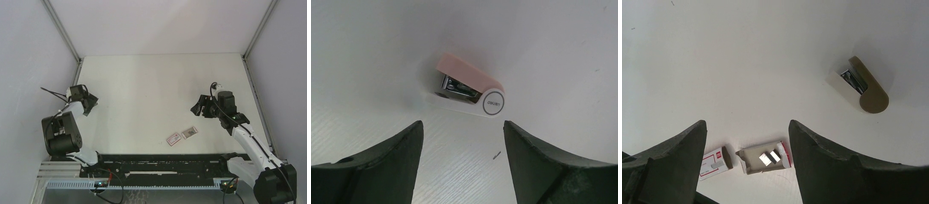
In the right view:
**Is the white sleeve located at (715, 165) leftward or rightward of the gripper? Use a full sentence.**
Compared with the jaws, the white sleeve located at (715, 165) is off to the left.

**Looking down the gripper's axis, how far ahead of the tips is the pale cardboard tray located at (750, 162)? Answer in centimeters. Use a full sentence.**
The approach-axis offset between the TCP and the pale cardboard tray located at (750, 162) is 2.5 cm.

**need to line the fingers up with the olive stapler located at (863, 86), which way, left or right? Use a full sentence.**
To center on the olive stapler located at (863, 86), the arm must translate right.

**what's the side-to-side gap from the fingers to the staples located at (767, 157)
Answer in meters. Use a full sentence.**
With respect to the gripper tips, the lateral displacement of the staples located at (767, 157) is 0.029 m right.

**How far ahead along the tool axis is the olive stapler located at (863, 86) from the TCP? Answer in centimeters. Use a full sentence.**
The forward offset of the olive stapler located at (863, 86) from the gripper's fingertips along the gripper's axis is 5.9 cm.

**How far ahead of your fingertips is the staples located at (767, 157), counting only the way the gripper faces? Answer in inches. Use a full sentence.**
Looking down the gripper's axis, the fingertips are behind the staples located at (767, 157) by 1.0 in.

